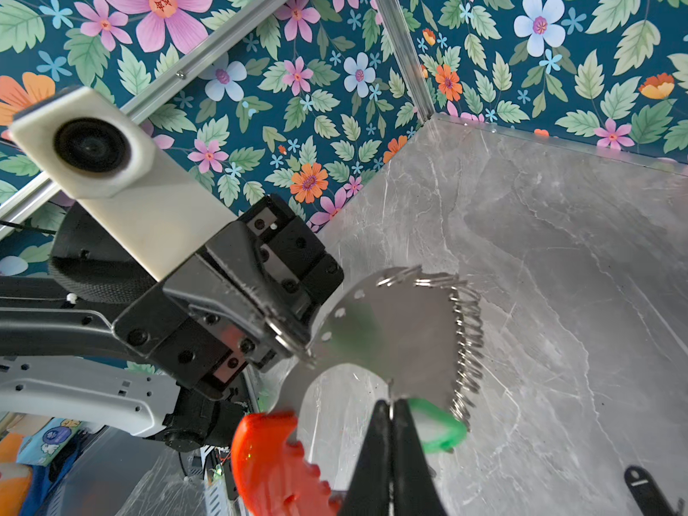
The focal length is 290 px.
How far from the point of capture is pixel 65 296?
0.250m

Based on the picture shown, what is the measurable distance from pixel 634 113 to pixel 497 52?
0.255 meters

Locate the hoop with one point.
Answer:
(403, 330)

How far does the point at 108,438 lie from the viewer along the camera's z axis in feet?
2.464

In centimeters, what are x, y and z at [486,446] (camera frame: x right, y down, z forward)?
(17.1, 21.0, 32.8)

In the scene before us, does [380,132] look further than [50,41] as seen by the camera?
Yes

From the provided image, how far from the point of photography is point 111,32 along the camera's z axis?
1.688 ft

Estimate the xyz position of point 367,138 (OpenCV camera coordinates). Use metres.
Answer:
(0.071, -0.308, 0.782)

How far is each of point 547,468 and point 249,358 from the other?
13.17 inches

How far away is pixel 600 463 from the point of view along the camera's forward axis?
0.862ft

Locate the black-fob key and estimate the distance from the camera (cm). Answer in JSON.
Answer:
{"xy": [645, 492], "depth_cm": 23.4}

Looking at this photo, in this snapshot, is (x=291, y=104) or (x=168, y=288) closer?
(x=168, y=288)

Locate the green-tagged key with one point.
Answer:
(438, 431)

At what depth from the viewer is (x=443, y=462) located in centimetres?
34.7

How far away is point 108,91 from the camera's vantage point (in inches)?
21.46

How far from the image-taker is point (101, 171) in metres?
0.138

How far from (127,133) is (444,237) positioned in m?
0.476

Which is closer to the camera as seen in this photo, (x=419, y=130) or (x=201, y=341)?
(x=201, y=341)

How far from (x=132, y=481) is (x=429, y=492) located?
785 mm

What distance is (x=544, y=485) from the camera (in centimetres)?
28.1
